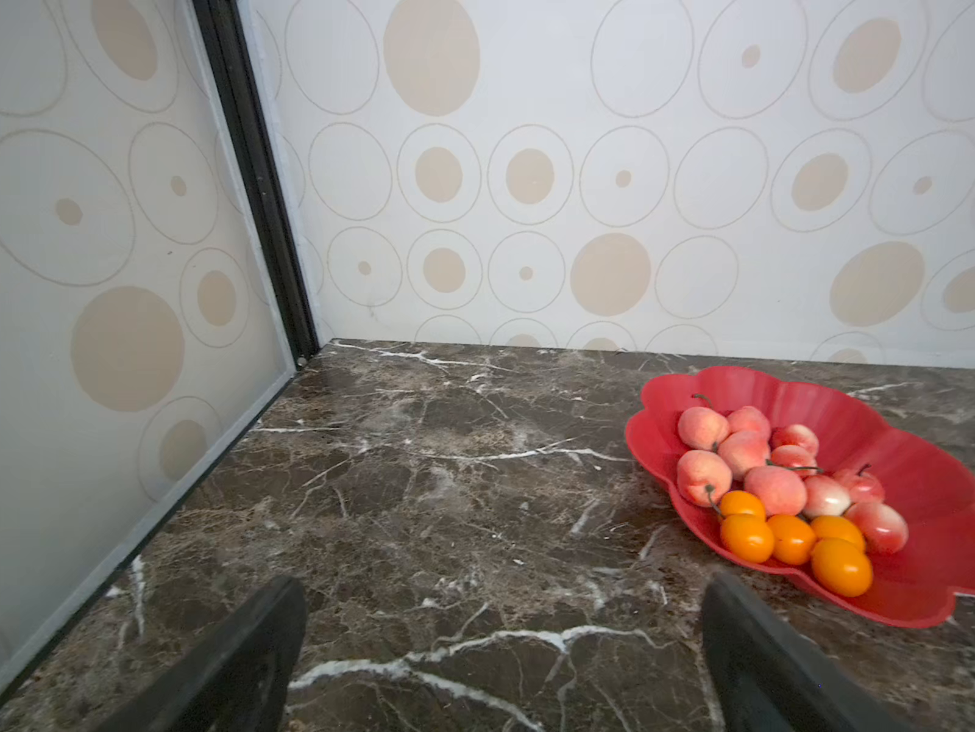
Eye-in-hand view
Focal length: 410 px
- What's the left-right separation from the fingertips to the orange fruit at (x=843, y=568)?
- 8.7 in right.
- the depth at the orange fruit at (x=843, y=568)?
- 10.4 in.
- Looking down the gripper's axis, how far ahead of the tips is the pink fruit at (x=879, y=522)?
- 6.1 in.
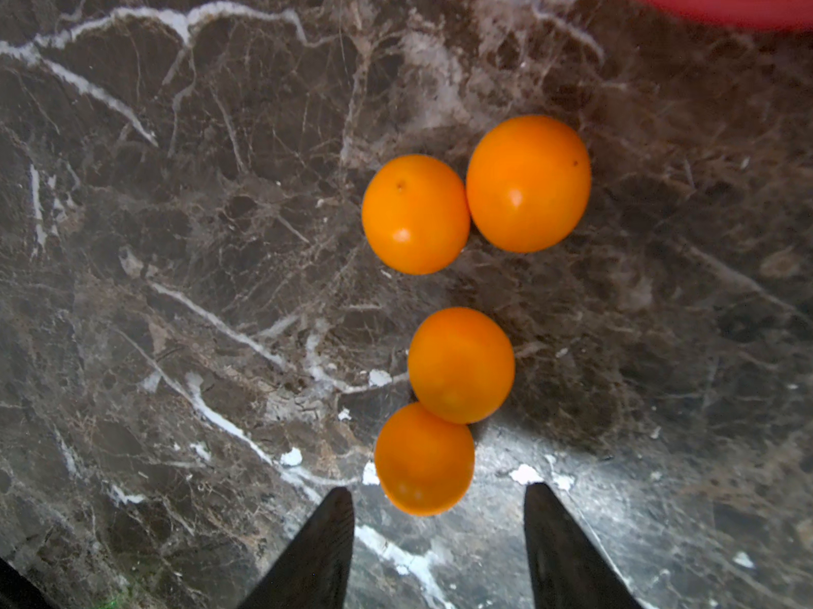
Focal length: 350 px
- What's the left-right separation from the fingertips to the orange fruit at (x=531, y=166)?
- 0.9 in right.
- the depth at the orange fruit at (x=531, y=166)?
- 3.3 in.
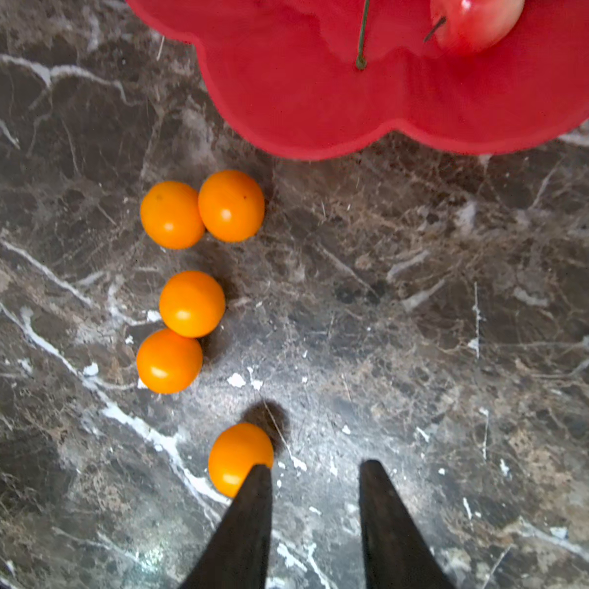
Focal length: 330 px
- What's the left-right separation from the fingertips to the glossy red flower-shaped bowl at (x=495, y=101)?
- 2.7 in right.
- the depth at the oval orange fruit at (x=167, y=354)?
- 6.7 in.
